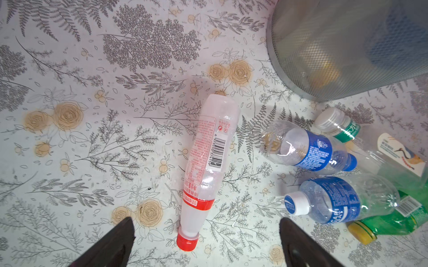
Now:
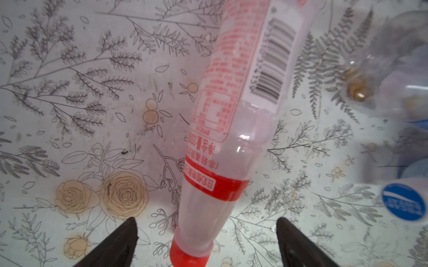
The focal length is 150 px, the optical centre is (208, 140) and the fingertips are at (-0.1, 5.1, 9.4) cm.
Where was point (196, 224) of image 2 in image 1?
[189, 224]
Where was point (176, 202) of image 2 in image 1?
[178, 214]
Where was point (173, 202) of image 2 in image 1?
[176, 214]
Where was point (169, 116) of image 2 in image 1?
[173, 167]
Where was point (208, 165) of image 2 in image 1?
[194, 195]
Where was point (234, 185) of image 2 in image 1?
[206, 202]
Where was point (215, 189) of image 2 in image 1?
[197, 205]
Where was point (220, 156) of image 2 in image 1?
[199, 190]
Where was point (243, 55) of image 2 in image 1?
[205, 151]
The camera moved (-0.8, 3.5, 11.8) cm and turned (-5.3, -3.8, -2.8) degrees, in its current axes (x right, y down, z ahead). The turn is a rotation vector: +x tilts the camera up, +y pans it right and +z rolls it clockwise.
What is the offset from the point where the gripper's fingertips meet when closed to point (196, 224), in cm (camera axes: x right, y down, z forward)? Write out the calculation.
Match in image 1: (189, 224)
Lens distortion: small, but non-square pixels can throw off triangulation
Depth by eye: about 9.7 cm
Right of the camera: about -0.8 cm
Down from the camera: about 5.1 cm
From the fingertips = (right, down, depth) - fingertips = (-0.8, 5.1, 9.7) - (-0.1, 5.1, 9.4) = (-0.7, 0.0, 0.3) cm
Is that point where the fingertips would close? yes
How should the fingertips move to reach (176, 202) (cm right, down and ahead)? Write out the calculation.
Match in image 1: (178, 214)
Lens distortion: small, but non-square pixels can throw off triangulation
Depth by eye: about 12.9 cm
Right of the camera: about -2.7 cm
Down from the camera: about 5.0 cm
From the fingertips = (right, down, depth) - fingertips = (-2.7, 5.0, 12.9) - (-0.1, 5.1, 9.4) = (-2.6, -0.1, 3.5) cm
Is that point where the fingertips would close? no
